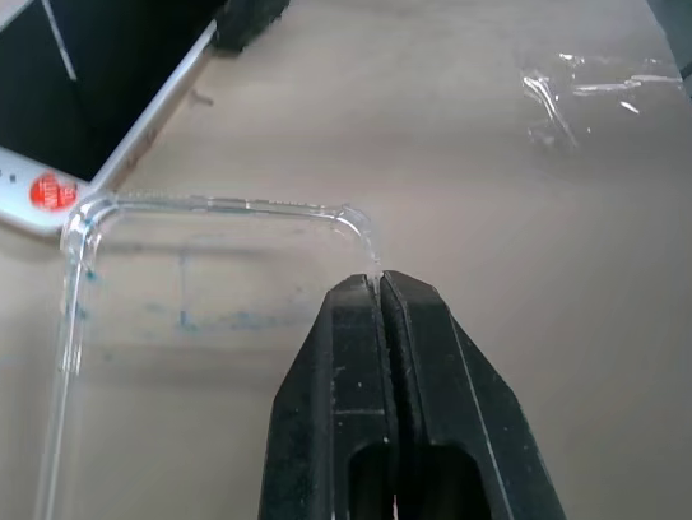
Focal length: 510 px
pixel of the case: 198,302
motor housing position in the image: not in frame
